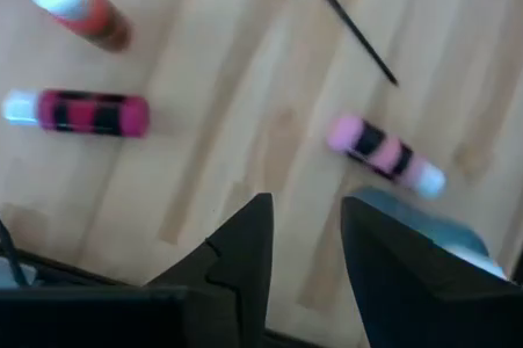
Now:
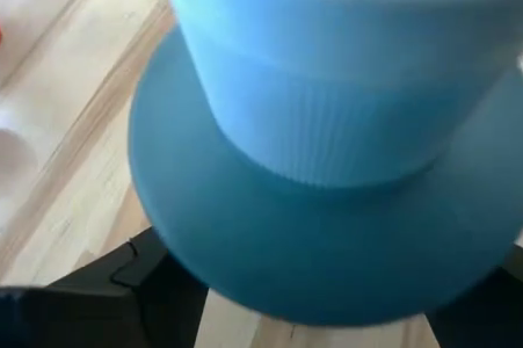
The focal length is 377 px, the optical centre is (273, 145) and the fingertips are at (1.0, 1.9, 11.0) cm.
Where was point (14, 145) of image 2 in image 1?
[171, 116]
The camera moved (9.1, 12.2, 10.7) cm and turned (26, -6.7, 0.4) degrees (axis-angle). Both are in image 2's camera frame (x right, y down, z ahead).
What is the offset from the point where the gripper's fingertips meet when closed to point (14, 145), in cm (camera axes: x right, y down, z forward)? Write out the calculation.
In image 1: (171, 116)
Lens distortion: small
Corrected for the turn = (171, 116) rotated by (-26, 6.7, -0.4) degrees = (213, 294)
Shift in x = 213 − 14 = 199 px
Pixels from centre = 213 − 273 = -60 px
Depth = (focal length × move right − pixels from centre × move ahead) / shift = (377 × 9.1 − (-60) × 10.7) / 199 = (3430.7 − (-642)) / 199 = 4072.7 / 199 = 20.5 cm
Right of the camera ≈ -14.3 cm
Down from the camera ≈ 0.0 cm
Offset = (right, down, depth) − fingertips = (-14.3, 0.0, 20.5) − (1.0, 1.9, 11.0) = (-15.3, -1.9, 9.5) cm
Would closing now pinch that exact spot? no
